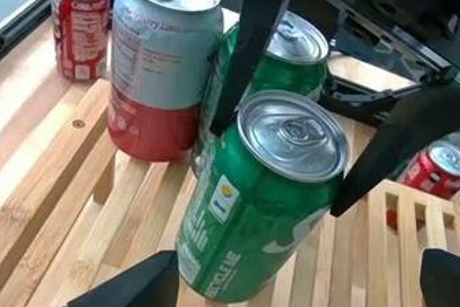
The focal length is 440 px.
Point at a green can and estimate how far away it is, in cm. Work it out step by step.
Position in the image: (269, 182)
Edges: (203, 173), (314, 225)
Span in the image = √((314 - 203)² + (225 - 173)²) = 123 px
Real span ≈ 5.8 cm
Depth = focal length · real span / span in the image = 440 · 5.8 / 123 = 20.7 cm
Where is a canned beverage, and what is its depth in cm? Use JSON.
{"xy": [293, 69], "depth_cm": 24.3}
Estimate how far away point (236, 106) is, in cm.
20.1
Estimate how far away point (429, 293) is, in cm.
10.4
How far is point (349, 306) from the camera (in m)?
0.30
